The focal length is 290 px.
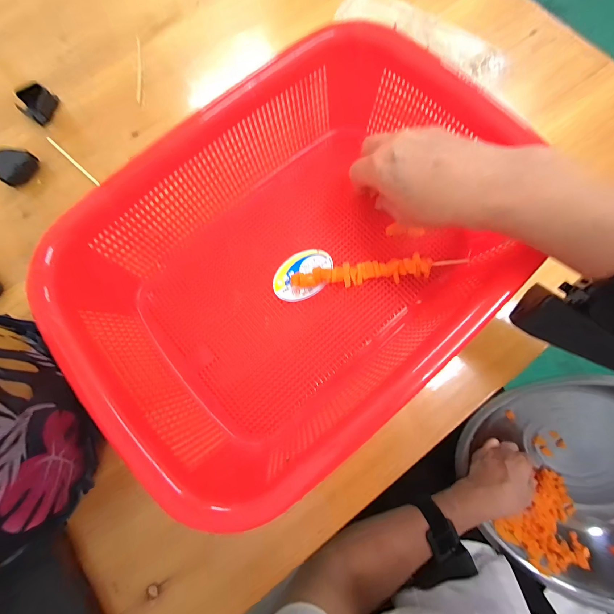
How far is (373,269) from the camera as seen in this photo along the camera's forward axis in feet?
0.816

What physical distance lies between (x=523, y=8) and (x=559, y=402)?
51.1cm

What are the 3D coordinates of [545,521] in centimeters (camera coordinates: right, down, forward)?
(34.1, 30.7, 41.5)

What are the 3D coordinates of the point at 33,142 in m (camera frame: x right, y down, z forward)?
(-0.298, -0.179, 0.317)

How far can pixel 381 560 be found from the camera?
1.054 feet

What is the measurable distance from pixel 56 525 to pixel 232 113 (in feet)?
1.092

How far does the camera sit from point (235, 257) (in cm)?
28.0

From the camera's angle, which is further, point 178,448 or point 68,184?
point 68,184

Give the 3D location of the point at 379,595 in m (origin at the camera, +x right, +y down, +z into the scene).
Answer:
(0.077, 0.307, 0.309)

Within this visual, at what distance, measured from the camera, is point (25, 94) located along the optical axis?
0.319 metres

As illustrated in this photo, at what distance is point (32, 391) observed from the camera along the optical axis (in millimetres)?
181

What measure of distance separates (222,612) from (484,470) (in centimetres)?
34.4

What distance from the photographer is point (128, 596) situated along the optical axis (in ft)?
0.754

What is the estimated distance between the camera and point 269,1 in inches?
13.67

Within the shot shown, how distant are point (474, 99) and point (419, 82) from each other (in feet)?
0.148

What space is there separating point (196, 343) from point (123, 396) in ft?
0.248

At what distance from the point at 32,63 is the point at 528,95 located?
584 mm

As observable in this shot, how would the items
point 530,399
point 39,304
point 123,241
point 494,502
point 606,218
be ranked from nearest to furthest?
point 606,218
point 39,304
point 123,241
point 494,502
point 530,399

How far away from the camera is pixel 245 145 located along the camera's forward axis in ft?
0.830

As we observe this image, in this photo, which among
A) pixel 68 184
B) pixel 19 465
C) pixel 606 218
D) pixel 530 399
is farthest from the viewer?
pixel 530 399

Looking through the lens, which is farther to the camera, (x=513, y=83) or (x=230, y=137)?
(x=513, y=83)

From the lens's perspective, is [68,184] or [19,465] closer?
[19,465]

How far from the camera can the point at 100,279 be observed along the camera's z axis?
0.230 m
